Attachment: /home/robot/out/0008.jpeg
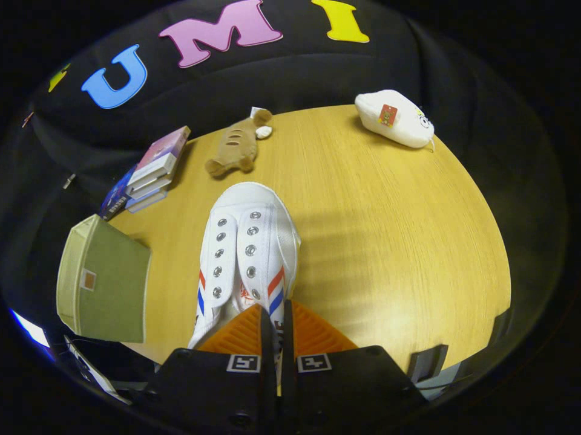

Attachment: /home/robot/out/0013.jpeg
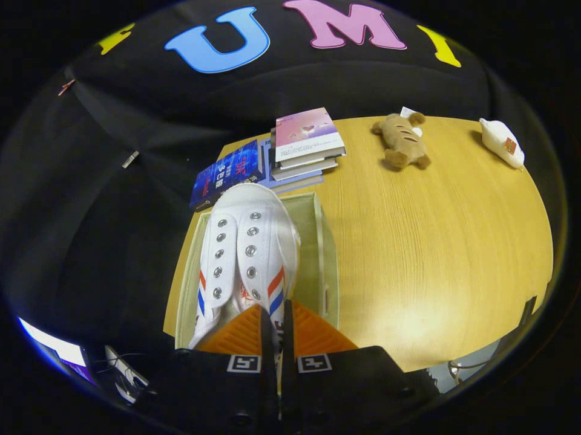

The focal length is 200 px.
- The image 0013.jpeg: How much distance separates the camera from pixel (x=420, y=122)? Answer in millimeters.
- Approx. 413 millimetres
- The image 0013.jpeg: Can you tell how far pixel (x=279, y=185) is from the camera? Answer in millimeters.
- Approx. 479 millimetres
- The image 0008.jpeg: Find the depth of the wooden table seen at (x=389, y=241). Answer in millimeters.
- Approx. 265 millimetres
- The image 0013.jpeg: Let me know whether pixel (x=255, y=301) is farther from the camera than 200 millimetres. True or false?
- False
